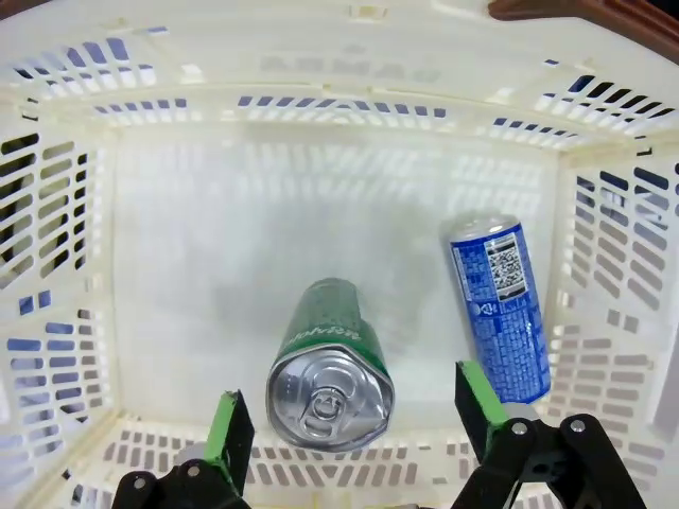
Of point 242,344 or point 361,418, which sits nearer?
point 361,418

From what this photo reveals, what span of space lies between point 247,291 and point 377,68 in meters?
0.180

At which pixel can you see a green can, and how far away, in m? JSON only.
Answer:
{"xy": [327, 366], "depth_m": 0.136}

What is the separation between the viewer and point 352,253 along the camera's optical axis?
0.270 m

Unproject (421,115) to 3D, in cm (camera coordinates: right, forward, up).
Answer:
(4.5, 21.5, 9.7)

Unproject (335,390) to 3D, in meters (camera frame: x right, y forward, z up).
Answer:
(-0.004, 0.137, -0.043)

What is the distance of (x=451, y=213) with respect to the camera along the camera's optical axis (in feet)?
0.884

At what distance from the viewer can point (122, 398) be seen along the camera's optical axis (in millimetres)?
275

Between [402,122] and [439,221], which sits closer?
[402,122]

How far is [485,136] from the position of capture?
0.252 meters

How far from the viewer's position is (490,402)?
0.110 m

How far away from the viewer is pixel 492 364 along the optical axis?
0.251m

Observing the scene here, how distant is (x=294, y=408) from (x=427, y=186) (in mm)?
187

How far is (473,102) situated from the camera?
0.580ft

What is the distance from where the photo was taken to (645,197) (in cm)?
17.9

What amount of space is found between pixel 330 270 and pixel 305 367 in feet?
0.457

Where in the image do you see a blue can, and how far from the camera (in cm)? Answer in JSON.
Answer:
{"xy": [501, 308], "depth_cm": 23.6}

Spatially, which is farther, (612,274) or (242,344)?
(242,344)

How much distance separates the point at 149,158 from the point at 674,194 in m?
0.344
